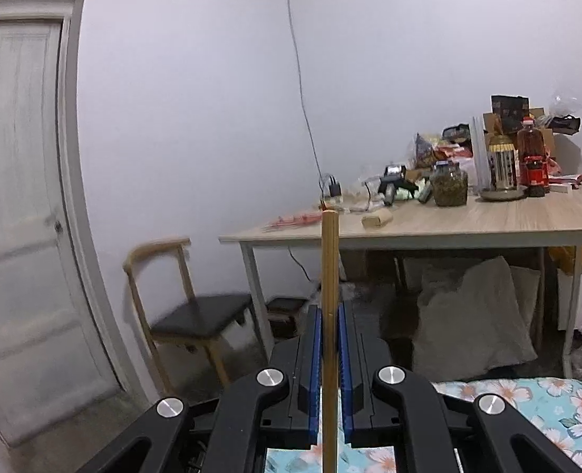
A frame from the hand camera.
Q1. From where this photo was taken, how far away is the single wooden chopstick at x=329, y=308? Answer in meters. Number only.
A1. 0.11

Q2. depth of pixel x=415, y=204
Answer in meters. Number only.
A2. 1.11

Q3. How far into the scene is pixel x=498, y=18, counting from the camera? Answer in meters. Number only.
A3. 1.33

